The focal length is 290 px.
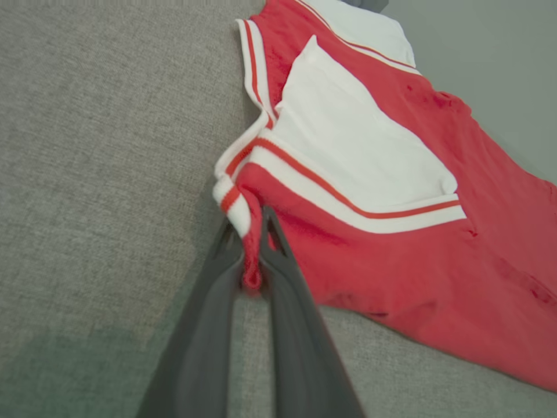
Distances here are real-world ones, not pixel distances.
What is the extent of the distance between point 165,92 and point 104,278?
0.286ft

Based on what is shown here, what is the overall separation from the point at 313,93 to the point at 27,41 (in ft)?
0.47

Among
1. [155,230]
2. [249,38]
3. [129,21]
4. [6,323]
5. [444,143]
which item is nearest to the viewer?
[6,323]

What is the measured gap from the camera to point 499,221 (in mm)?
262

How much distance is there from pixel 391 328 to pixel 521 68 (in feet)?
2.44

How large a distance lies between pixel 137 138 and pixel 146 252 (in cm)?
4.8

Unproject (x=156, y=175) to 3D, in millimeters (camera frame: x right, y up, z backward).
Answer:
(-50, 14, -110)

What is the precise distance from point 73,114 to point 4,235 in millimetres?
52

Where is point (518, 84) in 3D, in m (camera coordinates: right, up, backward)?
(0.529, 0.275, -0.654)

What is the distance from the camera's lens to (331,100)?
17.8cm

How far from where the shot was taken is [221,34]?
160mm

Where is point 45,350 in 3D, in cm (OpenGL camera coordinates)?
(-7.0, -4.3, -7.6)

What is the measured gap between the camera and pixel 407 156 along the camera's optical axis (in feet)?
0.65

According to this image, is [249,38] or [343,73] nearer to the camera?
[249,38]

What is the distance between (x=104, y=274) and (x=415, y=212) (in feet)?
0.55

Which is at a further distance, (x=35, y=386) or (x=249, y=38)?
(x=249, y=38)

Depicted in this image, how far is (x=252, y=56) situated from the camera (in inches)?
6.25

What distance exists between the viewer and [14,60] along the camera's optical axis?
0.09 metres

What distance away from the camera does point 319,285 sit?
5.14 inches

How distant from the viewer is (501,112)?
0.72 meters

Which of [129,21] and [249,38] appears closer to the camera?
[129,21]

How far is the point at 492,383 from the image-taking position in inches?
7.39

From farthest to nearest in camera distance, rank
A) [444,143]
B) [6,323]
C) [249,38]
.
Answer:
[444,143] → [249,38] → [6,323]
